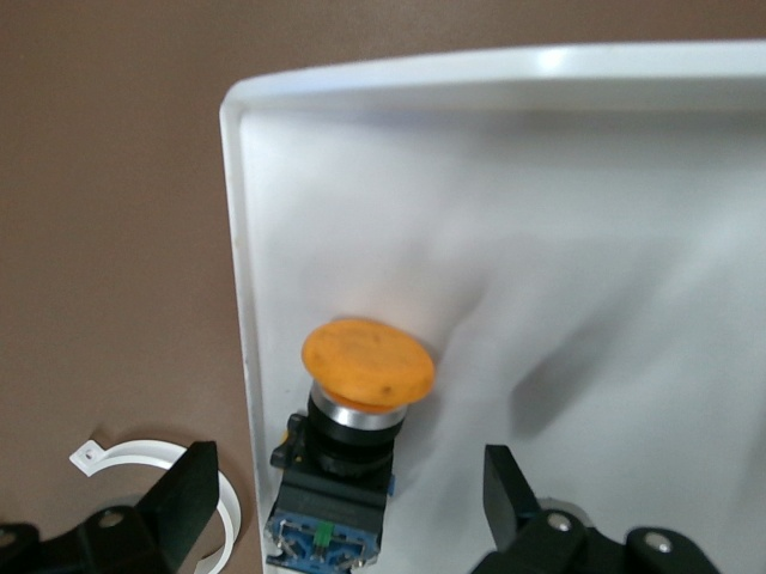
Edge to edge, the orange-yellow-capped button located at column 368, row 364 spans 3 centimeters.
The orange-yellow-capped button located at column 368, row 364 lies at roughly 16 centimeters from the camera.
